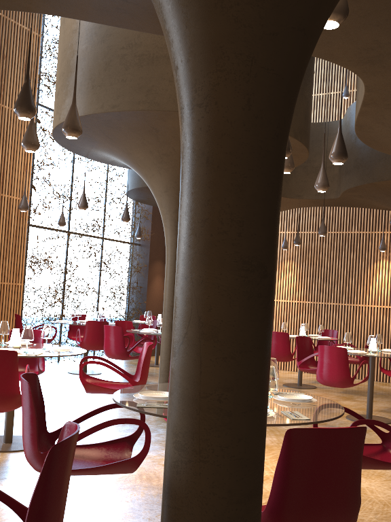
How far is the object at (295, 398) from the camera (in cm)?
453.0
